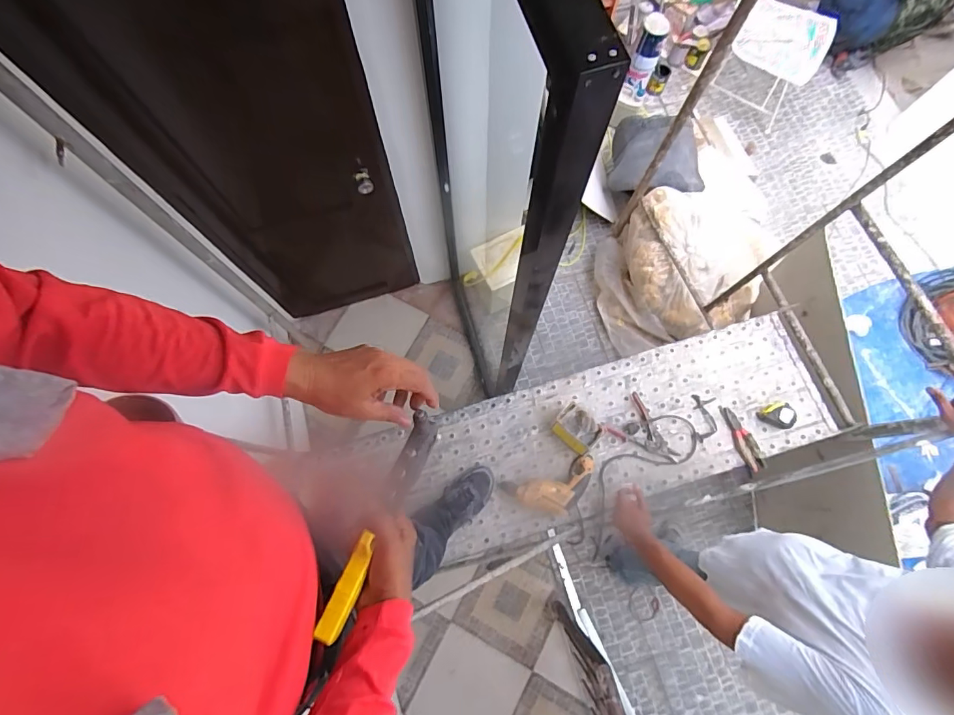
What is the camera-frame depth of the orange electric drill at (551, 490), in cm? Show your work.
Edges: (500, 489), (593, 458)
Real size across the view ≈ 28.2 cm
Apparent size = √((593 − 500)² + (489 − 458)²) = 98 px
Focal length ≈ 460 px
Distance = focal length × real size / apparent size = 460 × 28.2 / 98 = 132.4 cm
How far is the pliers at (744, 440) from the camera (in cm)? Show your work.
Edges: (720, 406), (759, 471)
Real size across the view ≈ 23.4 cm
Apparent size = √((759 − 720)² + (471 − 406)²) = 76 px
Distance = focal length × real size / apparent size = 460 × 23.4 / 76 = 141.6 cm
